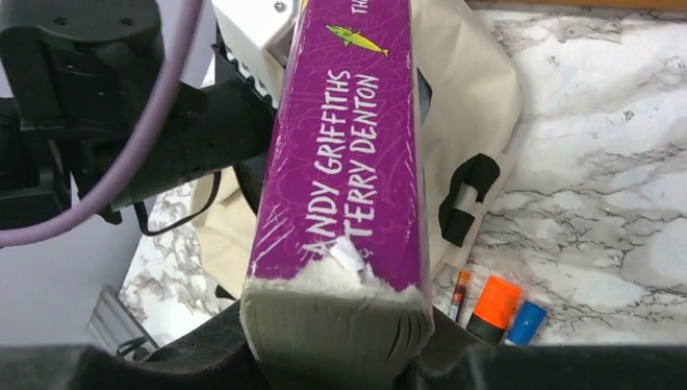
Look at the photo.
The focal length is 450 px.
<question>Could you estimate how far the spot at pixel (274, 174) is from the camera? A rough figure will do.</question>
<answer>Close to 7cm.</answer>
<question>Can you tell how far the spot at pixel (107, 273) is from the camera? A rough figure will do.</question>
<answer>About 80cm.</answer>
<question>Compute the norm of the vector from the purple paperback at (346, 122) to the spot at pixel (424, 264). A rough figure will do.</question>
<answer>Around 3cm, point to point.</answer>
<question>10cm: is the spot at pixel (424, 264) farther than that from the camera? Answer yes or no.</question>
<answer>No.</answer>
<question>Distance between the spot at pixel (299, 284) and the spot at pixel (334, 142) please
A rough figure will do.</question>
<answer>Close to 3cm.</answer>
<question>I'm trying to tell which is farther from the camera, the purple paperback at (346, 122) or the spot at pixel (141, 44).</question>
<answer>Looks like the spot at pixel (141, 44).</answer>
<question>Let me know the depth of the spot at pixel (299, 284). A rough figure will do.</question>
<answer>About 6cm.</answer>
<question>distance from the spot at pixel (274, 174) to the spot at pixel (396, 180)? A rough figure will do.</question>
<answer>Just about 2cm.</answer>
